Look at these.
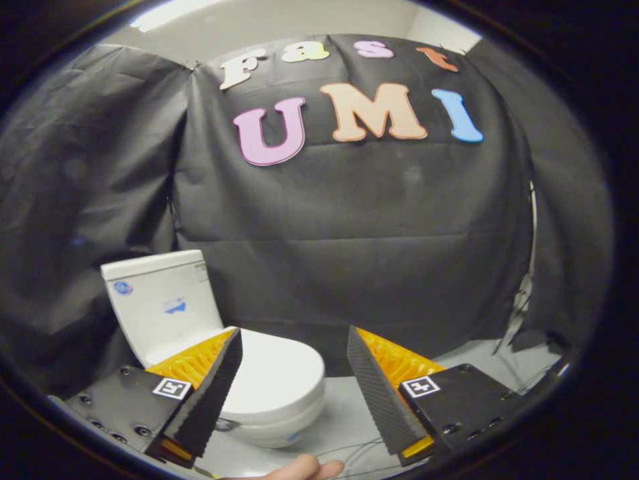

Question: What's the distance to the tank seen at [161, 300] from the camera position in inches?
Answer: 18.4

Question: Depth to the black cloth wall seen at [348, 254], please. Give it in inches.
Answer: 28.1

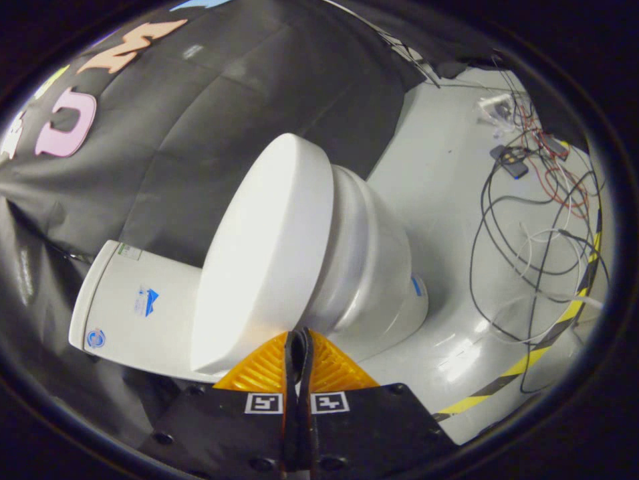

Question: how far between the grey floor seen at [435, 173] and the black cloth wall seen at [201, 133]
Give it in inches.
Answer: 26.8

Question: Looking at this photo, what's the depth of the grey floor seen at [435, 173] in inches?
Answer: 22.1

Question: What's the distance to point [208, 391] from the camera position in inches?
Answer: 2.2

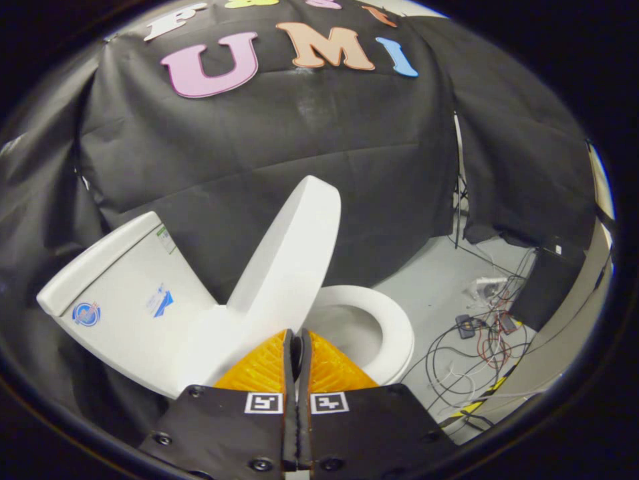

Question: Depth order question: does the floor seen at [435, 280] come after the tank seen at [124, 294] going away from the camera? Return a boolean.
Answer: true

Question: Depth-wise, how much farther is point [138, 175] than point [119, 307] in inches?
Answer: 9.0

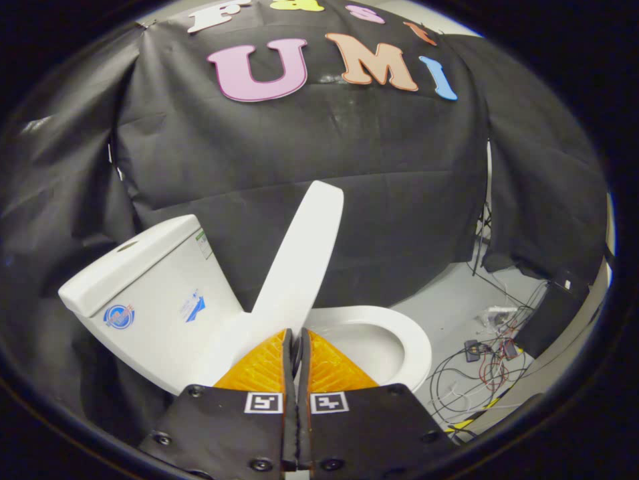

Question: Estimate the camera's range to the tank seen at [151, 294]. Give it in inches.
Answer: 10.0

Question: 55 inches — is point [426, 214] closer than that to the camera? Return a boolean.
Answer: true

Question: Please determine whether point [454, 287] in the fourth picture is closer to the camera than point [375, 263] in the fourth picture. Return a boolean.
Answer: false

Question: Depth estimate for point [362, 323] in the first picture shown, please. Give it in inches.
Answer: 28.9

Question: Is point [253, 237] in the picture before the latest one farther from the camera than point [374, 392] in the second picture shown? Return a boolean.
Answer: true

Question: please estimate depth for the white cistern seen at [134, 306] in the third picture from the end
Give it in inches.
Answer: 12.2

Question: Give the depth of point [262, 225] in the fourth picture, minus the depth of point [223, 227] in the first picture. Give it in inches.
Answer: -5.8

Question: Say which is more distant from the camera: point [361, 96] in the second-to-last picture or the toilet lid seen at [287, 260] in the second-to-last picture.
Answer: point [361, 96] in the second-to-last picture

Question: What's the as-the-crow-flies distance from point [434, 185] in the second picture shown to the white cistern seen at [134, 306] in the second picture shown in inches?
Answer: 32.5

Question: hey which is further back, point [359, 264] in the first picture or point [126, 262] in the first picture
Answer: point [359, 264] in the first picture

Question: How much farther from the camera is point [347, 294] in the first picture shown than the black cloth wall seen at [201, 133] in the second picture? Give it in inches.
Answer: 10.1

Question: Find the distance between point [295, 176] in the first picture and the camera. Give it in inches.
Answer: 28.3

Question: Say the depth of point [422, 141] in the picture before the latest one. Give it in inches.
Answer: 28.4

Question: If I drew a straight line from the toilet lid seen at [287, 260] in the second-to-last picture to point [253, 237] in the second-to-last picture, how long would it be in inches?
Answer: 22.1

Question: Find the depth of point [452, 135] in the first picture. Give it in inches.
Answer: 23.7

